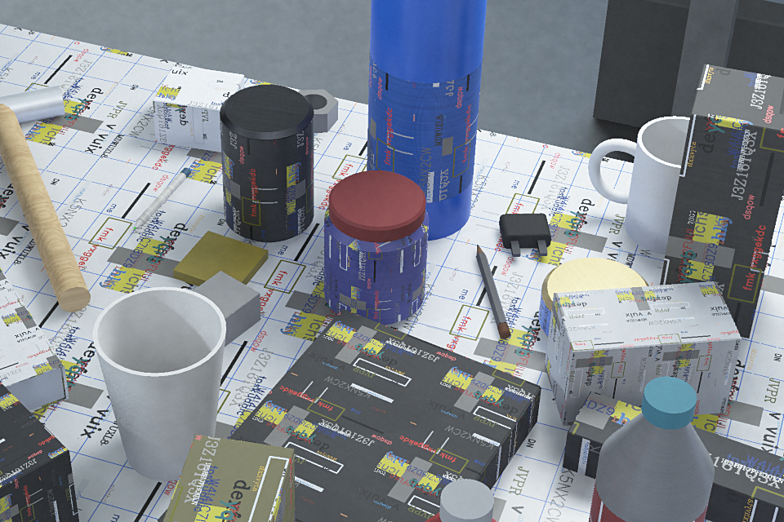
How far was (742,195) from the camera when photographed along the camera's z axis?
1.174 meters

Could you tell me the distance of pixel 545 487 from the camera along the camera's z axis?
1131mm

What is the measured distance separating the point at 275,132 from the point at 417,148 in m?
0.112

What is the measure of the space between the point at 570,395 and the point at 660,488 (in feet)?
0.726

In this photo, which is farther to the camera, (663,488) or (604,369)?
(604,369)

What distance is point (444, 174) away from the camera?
50.95 inches

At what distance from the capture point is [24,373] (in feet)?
3.785

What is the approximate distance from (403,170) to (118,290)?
0.244m

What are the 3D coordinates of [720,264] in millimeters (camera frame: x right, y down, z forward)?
(246, 3, 1218)

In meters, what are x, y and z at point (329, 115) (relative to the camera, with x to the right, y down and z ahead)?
(-0.055, -0.129, 1.439)

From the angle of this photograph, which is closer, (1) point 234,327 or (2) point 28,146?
(1) point 234,327

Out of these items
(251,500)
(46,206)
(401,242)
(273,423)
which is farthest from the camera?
(46,206)

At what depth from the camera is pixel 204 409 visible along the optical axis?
3.573 feet

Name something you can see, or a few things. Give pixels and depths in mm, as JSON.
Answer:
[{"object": "plug", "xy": [525, 232], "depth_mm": 1323}, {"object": "box", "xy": [193, 107], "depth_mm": 1393}]

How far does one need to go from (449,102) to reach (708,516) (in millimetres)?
370

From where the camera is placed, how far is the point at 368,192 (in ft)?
4.004

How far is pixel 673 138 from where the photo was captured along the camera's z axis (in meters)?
1.337

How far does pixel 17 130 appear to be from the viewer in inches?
54.90
